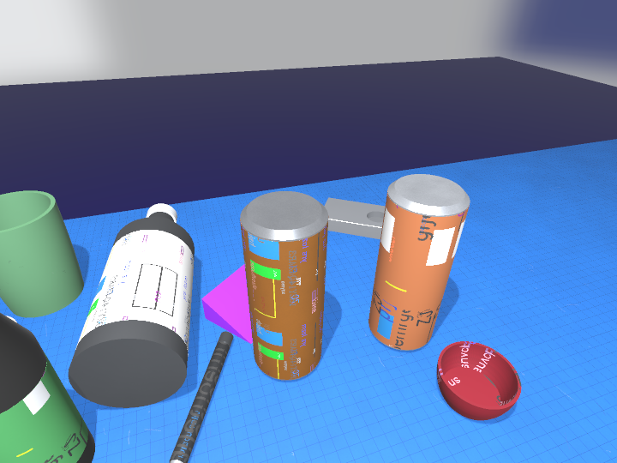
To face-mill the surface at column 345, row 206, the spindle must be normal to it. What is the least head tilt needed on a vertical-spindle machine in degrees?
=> 0
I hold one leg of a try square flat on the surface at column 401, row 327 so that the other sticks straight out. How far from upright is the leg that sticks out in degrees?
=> 90
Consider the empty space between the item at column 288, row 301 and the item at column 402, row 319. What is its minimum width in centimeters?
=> 4.5
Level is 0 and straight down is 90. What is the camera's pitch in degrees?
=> 34
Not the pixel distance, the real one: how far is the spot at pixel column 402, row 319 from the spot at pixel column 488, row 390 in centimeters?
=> 7.9
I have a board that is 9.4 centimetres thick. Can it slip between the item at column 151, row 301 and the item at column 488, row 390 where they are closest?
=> yes
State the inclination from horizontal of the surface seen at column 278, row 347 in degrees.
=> 90
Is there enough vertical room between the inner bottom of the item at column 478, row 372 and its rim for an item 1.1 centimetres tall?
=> yes
